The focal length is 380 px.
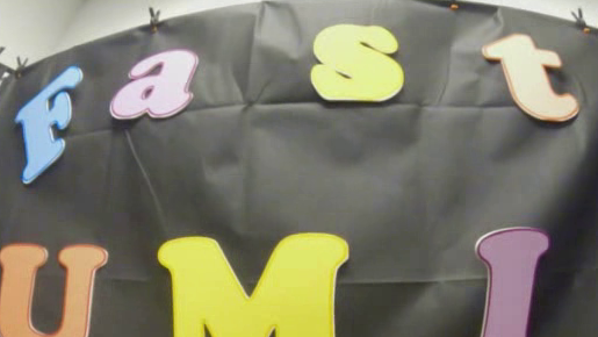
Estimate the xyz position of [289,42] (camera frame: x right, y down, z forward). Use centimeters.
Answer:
(-2.3, -36.6, 88.8)

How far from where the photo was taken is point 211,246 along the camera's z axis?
64.7 centimetres

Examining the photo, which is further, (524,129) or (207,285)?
(524,129)

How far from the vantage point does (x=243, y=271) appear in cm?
62.3

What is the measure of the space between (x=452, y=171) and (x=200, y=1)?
1195mm

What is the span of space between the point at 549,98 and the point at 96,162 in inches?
41.54

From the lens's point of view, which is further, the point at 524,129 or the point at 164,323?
the point at 524,129

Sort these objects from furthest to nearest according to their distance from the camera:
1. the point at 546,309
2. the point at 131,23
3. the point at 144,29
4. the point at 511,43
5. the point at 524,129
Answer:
the point at 131,23
the point at 144,29
the point at 511,43
the point at 524,129
the point at 546,309

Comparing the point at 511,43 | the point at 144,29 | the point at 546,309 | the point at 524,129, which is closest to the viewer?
the point at 546,309

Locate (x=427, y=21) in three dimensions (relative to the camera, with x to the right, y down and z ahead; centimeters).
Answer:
(33.1, -47.6, 89.4)

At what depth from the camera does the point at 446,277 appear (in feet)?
1.90

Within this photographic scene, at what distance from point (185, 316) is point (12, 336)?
0.45m

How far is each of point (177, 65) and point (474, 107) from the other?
70.5 cm

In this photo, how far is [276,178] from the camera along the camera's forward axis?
69.7 cm

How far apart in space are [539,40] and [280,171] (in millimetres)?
832

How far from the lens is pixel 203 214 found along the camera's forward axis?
67.9cm

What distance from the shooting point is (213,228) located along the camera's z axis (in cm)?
66.4

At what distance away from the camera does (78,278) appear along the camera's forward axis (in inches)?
24.86

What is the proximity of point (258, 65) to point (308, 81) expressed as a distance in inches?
5.43

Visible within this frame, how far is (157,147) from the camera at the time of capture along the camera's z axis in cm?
76.6

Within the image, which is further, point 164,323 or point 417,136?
point 417,136

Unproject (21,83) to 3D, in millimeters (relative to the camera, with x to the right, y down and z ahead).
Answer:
(-945, -433, 1008)

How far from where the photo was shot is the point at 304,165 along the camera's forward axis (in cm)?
71.0
